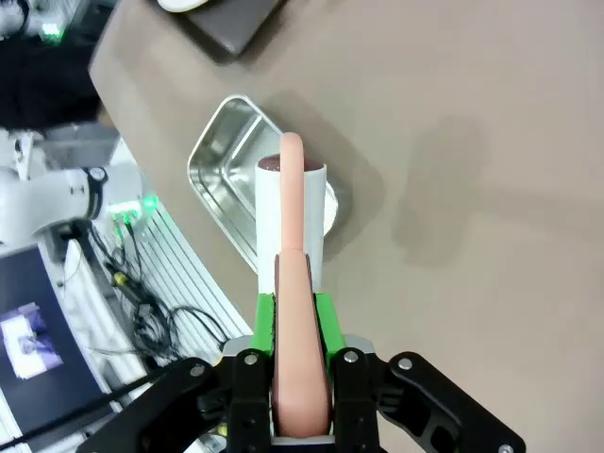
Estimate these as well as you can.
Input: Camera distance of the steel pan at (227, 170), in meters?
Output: Roughly 0.427 meters.
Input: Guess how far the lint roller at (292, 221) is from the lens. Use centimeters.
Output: I'd estimate 16.7 centimeters.
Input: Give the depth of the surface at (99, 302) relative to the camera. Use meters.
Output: It's 0.920 meters away.
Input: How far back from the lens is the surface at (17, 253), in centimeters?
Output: It's roughly 85.4 centimeters from the lens.
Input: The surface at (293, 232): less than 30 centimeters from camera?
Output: Yes
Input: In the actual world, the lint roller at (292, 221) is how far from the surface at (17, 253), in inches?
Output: Best guess: 46.1 inches.
